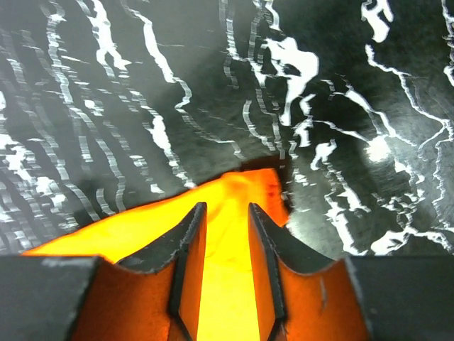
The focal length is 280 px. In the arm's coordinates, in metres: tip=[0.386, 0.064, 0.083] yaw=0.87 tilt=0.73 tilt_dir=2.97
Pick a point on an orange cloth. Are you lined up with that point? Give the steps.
Orange cloth: pixel (228, 317)
Spot straight below the gripper: (265, 177)
Offset right in the picture ≈ -0.038 m
Offset up in the picture ≈ -0.149 m
Picture right, in the arm's axes = (cos(yaw), sin(yaw)) = (cos(0.87), sin(0.87)) = (0.645, 0.764)
Picture up, in the arm's axes = (-sin(yaw), cos(yaw)) = (-0.764, 0.645)
Move = offset right * picture right + offset up * picture up = -0.038 * (0.645, 0.764) + (-0.149) * (-0.764, 0.645) = (0.089, -0.125) m
Target = tip + move = (0.386, 0.064) + (0.089, -0.125) = (0.475, -0.061) m
Length of the move = sqrt(0.089^2 + (-0.125)^2) = 0.153 m
Lined up (within 0.02 m)? 0.153 >= 0.02, so no
